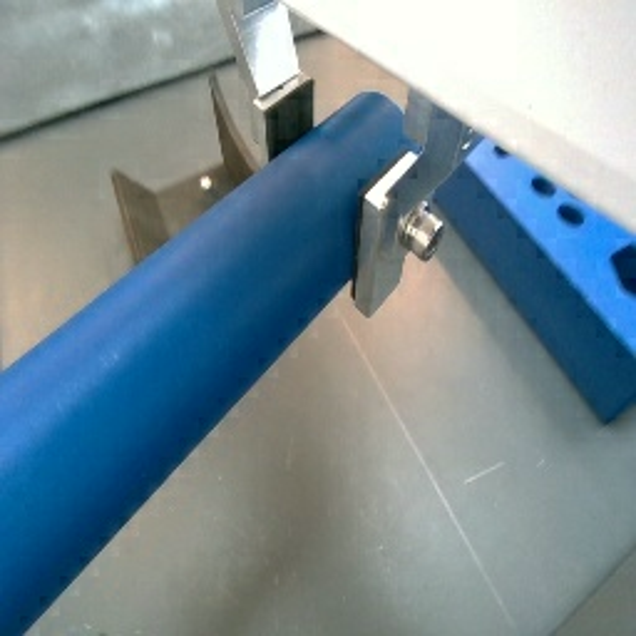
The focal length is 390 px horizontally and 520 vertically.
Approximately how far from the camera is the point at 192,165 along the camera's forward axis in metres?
0.39

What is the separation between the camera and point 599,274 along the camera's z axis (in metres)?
0.25

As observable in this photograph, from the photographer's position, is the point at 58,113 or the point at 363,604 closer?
the point at 363,604

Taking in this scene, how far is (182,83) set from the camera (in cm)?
46.7

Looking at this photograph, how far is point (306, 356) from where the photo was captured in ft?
0.94

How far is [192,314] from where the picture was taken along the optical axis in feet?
0.32

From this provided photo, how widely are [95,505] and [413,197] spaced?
9.9 centimetres

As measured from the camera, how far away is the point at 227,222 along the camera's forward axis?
0.11 meters

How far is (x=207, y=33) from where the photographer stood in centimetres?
47.2

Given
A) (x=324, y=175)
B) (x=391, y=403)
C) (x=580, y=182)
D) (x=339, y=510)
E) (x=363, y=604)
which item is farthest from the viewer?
(x=391, y=403)

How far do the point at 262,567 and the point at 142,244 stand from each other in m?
0.20

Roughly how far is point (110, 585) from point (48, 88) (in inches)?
16.16

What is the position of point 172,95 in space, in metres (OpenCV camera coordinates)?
(-0.163, -0.197, 0.455)

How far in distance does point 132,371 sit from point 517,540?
230 mm

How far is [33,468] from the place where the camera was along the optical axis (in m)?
0.08

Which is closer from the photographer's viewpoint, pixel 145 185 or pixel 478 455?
pixel 478 455

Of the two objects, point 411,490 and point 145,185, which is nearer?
point 411,490

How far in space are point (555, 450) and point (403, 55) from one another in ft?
0.82

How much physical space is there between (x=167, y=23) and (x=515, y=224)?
0.42 meters

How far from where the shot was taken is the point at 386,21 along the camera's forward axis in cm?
7.0

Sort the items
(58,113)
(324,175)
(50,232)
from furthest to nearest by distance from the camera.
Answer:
(58,113) > (50,232) > (324,175)

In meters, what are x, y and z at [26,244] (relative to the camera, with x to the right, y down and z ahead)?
(-0.258, -0.050, 0.347)

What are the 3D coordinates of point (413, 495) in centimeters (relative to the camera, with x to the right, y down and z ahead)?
(6.4, 8.3, 23.9)
